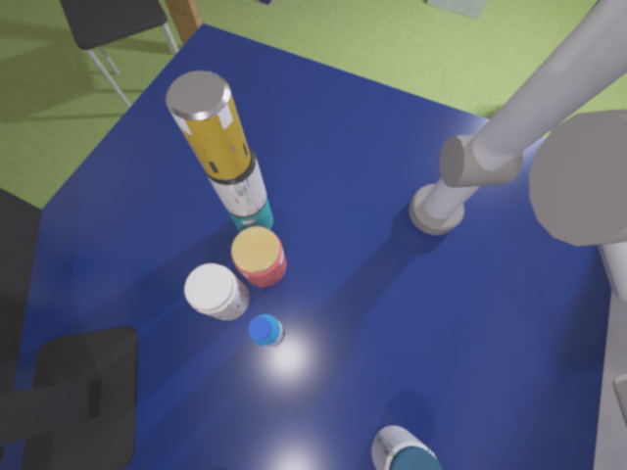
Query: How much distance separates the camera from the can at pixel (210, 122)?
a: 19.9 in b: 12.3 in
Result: b
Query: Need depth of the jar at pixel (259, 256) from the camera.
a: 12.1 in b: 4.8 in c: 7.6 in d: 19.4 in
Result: d
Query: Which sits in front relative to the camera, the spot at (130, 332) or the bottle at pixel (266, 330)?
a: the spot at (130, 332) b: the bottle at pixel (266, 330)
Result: b
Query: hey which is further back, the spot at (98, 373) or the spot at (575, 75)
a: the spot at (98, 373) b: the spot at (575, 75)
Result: a
